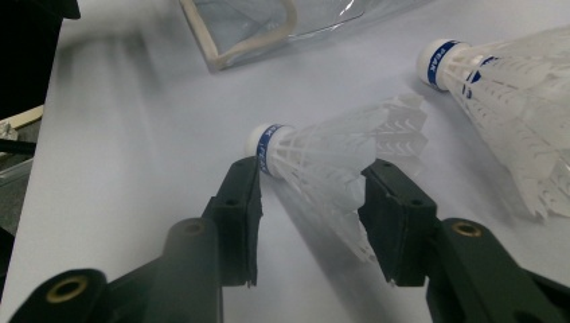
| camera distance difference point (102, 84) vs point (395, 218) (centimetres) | 16.3 |
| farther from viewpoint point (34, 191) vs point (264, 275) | point (34, 191) |
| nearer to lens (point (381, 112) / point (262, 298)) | point (381, 112) |
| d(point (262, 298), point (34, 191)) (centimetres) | 15.9 |
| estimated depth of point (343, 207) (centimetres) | 8.4 |
